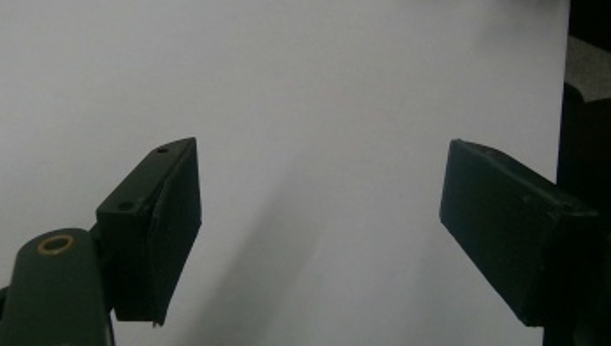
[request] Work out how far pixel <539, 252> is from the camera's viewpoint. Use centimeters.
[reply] 7.5 cm
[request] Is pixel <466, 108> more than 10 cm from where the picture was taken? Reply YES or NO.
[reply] YES
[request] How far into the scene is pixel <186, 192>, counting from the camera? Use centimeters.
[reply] 9.2 cm
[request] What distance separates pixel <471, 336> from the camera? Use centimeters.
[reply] 14.9 cm
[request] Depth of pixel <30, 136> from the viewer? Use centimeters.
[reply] 15.5 cm
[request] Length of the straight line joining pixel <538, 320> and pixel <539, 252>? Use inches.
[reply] 0.6 in
